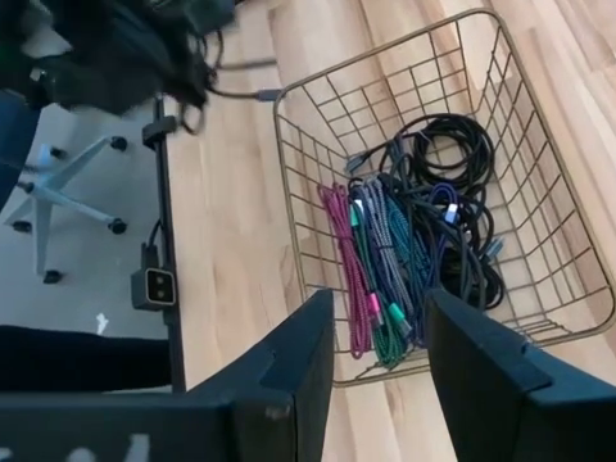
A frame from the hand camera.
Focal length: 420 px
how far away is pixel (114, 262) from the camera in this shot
1784 millimeters
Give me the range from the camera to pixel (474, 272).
377 millimeters
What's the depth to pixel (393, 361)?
364 millimeters
